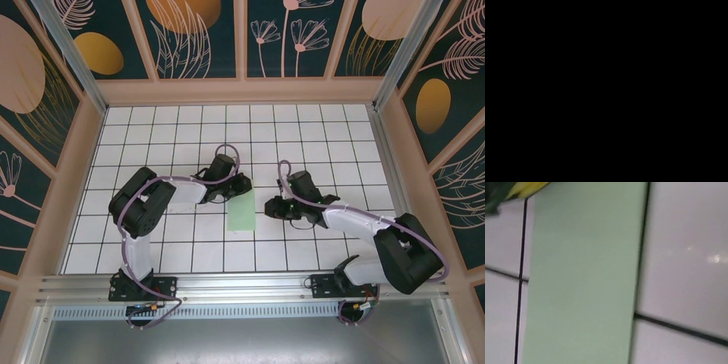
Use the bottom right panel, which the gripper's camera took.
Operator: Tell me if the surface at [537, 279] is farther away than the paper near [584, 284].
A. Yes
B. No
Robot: A. Yes
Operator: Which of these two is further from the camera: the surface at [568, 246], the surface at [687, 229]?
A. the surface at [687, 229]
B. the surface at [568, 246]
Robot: B. the surface at [568, 246]
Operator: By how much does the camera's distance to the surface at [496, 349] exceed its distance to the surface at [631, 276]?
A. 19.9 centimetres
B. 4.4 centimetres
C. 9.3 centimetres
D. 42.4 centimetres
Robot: C. 9.3 centimetres
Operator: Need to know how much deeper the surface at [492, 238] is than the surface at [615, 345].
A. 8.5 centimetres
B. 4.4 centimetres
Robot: A. 8.5 centimetres
